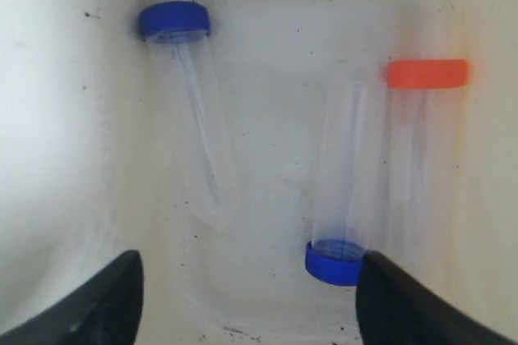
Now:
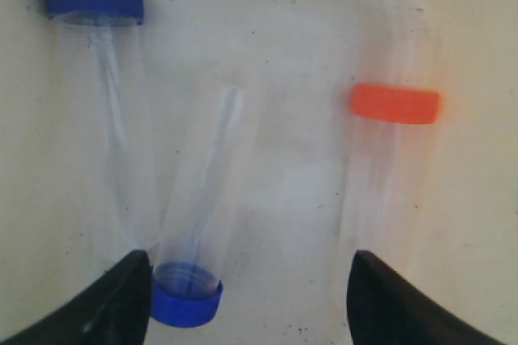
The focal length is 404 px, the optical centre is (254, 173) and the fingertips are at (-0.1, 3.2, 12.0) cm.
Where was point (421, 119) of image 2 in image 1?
[451, 83]
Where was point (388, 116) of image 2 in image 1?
[420, 85]
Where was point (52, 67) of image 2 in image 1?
[148, 78]
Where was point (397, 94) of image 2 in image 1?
[426, 65]
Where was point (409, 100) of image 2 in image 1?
[438, 69]
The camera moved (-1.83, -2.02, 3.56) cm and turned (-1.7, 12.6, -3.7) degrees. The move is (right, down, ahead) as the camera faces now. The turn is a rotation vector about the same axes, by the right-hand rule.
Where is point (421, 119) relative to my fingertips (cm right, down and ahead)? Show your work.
In image 1: (451, 83)
Lens distortion: small
Corrected for the turn = (451, 83) rotated by (1.7, -12.6, 3.7) degrees = (356, 87)
Shift in x = 356 - 421 = -65 px
Pixels from centre = 356 - 254 = 102 px
Depth = (focal length * move right - pixels from centre * move ahead) / shift = (404 * (-1.83) - 102 * 3.56) / (-65) = (-739.32 - 363.12) / (-65) = -1102.44 / (-65) = 17.0 cm
Right of the camera = (x - centre x) * depth / focal length = (421 - 254) * 17.0 / 404 = 7.0 cm
Down from the camera = (y - centre y) * depth / focal length = (119 - 173) * 17.0 / 404 = -2.3 cm
From the fingertips = (right, down, depth) - fingertips = (7.0, -2.3, 17.0) - (-0.1, 3.2, 12.0) = (7.1, -5.5, 5.0) cm
If I closed now, would that point be between the fingertips? no
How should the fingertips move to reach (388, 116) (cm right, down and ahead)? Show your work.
In image 1: (420, 85)
Lens distortion: small
Corrected for the turn = (420, 85) rotated by (1.7, -12.6, 3.7) degrees = (329, 86)
Shift in x = 329 - 388 = -59 px
Pixels from centre = 329 - 254 = 75 px
Depth = (focal length * move right - pixels from centre * move ahead) / shift = (404 * (-1.83) - 75 * 3.56) / (-59) = (-739.32 - 267) / (-59) = -1006.32 / (-59) = 17.1 cm
Right of the camera = (x - centre x) * depth / focal length = (388 - 254) * 17.1 / 404 = 5.7 cm
Down from the camera = (y - centre y) * depth / focal length = (116 - 173) * 17.1 / 404 = -2.4 cm
From the fingertips = (right, down, depth) - fingertips = (5.7, -2.4, 17.1) - (-0.1, 3.2, 12.0) = (5.8, -5.6, 5.1) cm
If I closed now, would that point be between the fingertips? no
